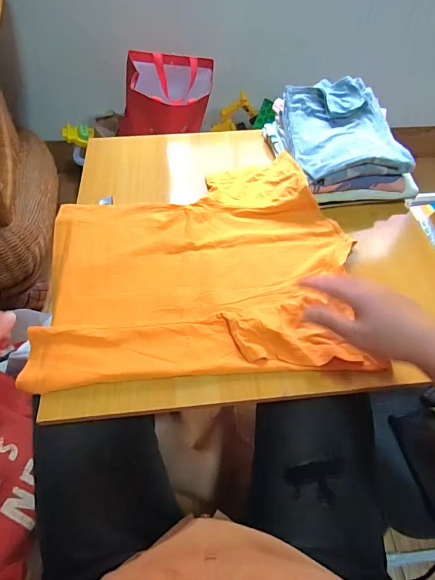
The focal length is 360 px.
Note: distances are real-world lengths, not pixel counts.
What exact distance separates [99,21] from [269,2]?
58.9 centimetres

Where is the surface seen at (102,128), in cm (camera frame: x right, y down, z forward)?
(-38.6, -54.1, 120.3)

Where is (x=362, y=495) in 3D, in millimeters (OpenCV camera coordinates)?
(191, 271, 474)

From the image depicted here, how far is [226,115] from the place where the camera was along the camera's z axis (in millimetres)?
1294

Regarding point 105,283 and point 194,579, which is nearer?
point 194,579

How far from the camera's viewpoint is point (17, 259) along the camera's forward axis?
86.7 centimetres

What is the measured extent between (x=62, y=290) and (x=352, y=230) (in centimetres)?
48.6

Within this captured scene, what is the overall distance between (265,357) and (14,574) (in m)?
0.442

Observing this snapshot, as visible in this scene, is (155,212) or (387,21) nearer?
(155,212)

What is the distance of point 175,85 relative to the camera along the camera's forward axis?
3.666 ft

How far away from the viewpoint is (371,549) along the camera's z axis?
45.6 centimetres

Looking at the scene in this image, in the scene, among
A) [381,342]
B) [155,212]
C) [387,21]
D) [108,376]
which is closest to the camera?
[381,342]

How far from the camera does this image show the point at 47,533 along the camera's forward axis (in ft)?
1.470

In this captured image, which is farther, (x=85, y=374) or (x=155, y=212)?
(x=155, y=212)

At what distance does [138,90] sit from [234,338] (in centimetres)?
89.1

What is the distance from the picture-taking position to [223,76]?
1400mm

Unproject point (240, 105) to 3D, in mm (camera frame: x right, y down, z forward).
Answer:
(81, -653, 1269)

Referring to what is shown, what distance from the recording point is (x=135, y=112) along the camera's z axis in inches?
41.38

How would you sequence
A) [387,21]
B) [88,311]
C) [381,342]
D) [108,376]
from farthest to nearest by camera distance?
1. [387,21]
2. [88,311]
3. [108,376]
4. [381,342]

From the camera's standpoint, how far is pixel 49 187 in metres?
1.037

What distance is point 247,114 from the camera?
1.297 meters

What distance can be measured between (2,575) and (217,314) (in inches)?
17.56

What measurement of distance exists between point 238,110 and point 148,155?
2.301ft
